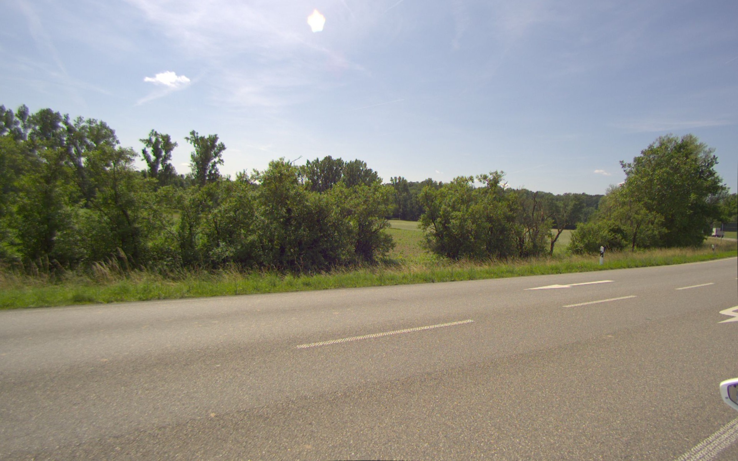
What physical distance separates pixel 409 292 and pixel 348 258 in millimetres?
9875

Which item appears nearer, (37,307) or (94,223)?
(37,307)

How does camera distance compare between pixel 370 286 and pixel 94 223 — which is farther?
pixel 94 223

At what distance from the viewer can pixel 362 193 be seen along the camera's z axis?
64.5 ft

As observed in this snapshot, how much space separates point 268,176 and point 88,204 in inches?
281

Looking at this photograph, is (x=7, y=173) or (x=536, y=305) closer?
(x=536, y=305)

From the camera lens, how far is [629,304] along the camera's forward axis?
814 cm

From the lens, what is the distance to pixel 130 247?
14.2 m

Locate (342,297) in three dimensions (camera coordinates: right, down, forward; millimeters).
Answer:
(-613, 1297, 7940)

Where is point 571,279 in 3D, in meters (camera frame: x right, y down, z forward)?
(6.38, 1.42, 12.11)

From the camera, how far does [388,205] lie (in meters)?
22.0

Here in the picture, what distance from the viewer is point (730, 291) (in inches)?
405

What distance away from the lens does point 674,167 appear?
47710 millimetres

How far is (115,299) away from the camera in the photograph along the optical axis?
732cm

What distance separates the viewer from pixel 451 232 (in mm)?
22439

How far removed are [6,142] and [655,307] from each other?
19.3m

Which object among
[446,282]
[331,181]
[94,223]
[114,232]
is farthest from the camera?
[331,181]

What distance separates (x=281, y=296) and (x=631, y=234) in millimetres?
42212

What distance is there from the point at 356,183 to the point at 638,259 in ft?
50.8

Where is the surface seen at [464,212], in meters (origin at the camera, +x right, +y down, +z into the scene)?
(5.39, -1.15, 22.06)

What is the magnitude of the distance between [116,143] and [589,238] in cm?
3026

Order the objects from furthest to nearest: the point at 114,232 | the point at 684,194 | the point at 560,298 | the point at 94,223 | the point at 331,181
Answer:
the point at 684,194, the point at 331,181, the point at 114,232, the point at 94,223, the point at 560,298

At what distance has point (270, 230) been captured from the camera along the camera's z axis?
15072 mm
